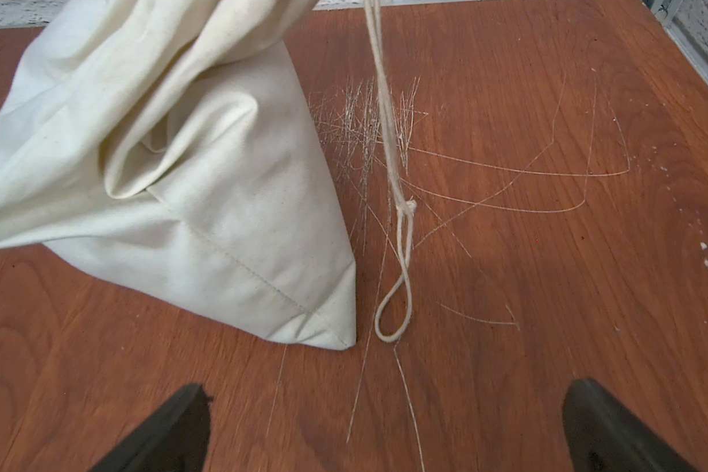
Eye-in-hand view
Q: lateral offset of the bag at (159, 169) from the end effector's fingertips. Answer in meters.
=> 0.083 left
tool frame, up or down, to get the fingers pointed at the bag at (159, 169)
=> up
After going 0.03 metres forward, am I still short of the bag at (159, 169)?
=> Yes.
